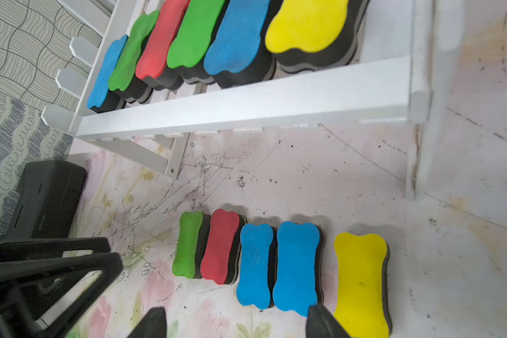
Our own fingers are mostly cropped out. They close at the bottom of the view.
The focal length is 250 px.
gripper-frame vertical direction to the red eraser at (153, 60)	up
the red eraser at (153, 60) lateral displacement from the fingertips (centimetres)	left by 6
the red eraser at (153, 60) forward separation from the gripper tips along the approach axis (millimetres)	133
